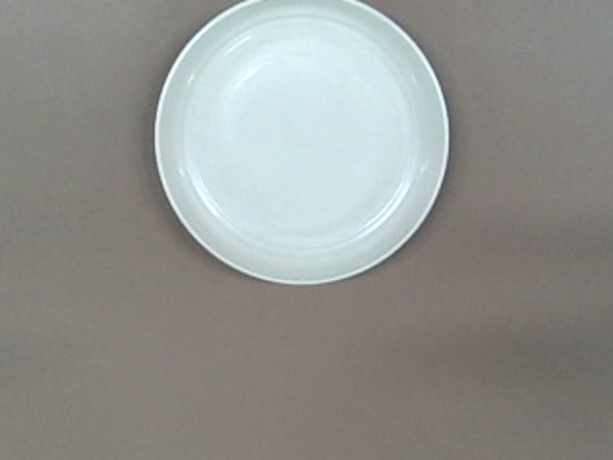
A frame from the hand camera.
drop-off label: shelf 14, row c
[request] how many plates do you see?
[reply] there's one plate.
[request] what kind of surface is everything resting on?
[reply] it's a plain, brownish-grey flat surface.
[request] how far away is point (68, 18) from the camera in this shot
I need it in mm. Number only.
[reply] 513
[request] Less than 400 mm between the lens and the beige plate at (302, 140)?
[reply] nope
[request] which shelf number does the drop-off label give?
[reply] shelf 14
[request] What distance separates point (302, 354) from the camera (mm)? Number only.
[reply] 567
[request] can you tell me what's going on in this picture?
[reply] a round, pale plate with a raised rim sits near the top of the view, with its top edge just about cut off. it looks empty, and the rest of the view is a plain brownish-grey surface with some soft shadows.
